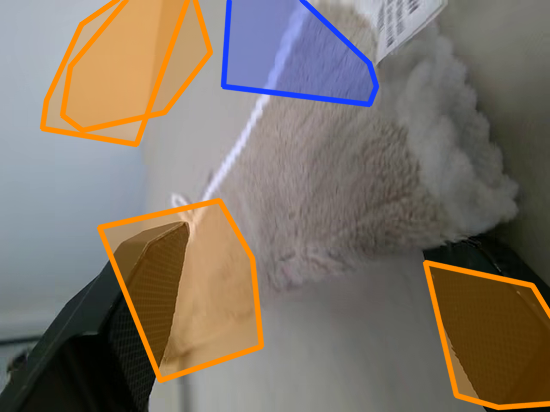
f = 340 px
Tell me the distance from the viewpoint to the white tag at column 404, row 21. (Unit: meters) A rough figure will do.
~0.08 m.
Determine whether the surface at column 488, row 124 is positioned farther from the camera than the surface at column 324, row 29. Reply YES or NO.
NO.
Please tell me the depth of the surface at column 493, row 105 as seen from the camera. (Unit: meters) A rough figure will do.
~0.08 m.
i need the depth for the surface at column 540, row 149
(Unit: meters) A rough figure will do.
~0.07 m.
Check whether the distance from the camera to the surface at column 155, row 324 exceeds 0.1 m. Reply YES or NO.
NO.
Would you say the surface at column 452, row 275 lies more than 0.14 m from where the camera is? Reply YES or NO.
NO.
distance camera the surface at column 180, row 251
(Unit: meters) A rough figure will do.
~0.09 m.
